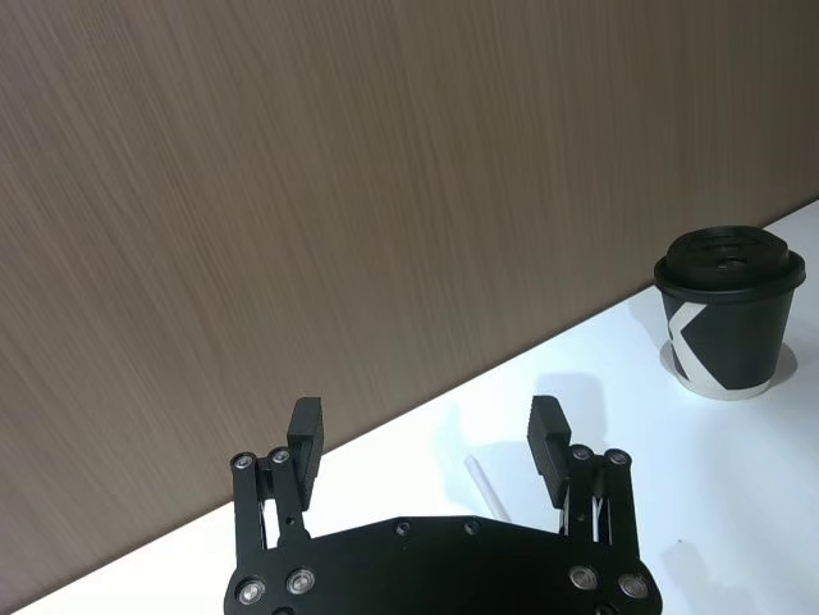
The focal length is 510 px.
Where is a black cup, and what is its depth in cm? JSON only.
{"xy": [726, 281], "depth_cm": 32.1}
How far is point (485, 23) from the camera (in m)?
0.39
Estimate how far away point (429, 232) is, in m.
0.42
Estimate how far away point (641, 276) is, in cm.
54.5
